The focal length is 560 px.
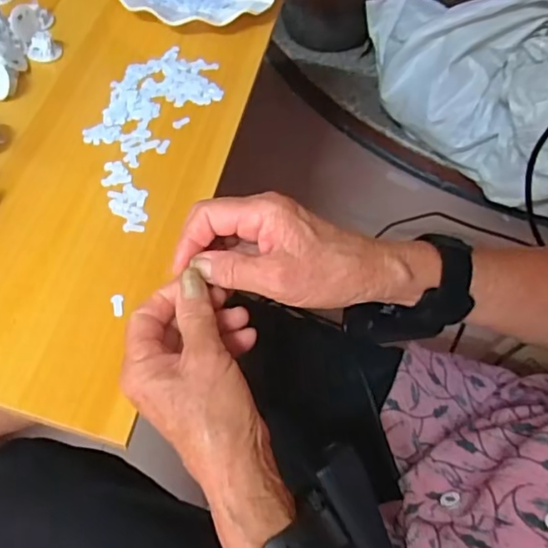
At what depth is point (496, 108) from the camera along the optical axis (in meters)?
1.00

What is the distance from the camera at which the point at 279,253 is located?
1.127ft

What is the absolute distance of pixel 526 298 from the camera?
387 millimetres

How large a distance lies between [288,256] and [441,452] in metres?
0.19

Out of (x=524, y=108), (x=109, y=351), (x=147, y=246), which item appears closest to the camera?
(x=109, y=351)

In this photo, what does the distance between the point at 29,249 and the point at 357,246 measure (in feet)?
0.77

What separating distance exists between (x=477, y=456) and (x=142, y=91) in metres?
0.40

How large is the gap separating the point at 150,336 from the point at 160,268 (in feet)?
0.28

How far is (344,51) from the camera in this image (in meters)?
1.24

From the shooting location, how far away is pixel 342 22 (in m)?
1.20

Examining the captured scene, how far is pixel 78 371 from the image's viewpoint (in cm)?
36.1

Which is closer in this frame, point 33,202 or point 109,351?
point 109,351

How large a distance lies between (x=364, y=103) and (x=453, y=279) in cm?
86.7

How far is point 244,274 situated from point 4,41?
0.34 meters

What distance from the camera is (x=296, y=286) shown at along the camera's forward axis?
332 millimetres

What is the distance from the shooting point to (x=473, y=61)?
3.335 ft

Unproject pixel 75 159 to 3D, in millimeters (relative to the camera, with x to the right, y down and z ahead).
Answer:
(-168, -97, 449)

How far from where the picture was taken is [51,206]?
42.2 cm

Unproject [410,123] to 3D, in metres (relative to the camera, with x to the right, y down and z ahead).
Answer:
(0.242, -0.283, 1.078)

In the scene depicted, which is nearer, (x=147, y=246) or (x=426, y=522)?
(x=426, y=522)

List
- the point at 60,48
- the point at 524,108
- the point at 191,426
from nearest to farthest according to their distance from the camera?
the point at 191,426 < the point at 60,48 < the point at 524,108

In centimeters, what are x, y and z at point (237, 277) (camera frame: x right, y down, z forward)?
(-2.5, 0.1, 34.5)

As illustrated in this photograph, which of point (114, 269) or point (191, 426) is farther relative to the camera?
point (114, 269)
